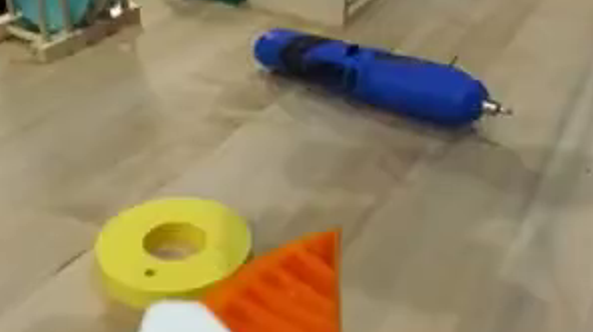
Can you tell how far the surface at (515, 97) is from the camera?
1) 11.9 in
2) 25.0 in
2)
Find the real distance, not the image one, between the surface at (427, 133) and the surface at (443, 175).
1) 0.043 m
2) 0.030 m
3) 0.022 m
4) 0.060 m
4)
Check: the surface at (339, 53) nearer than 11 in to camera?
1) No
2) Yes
1)
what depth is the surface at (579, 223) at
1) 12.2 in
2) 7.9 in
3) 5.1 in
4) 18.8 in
4)
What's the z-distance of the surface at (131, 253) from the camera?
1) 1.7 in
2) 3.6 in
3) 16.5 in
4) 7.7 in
3)
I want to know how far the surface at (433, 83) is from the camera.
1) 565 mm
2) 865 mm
1)
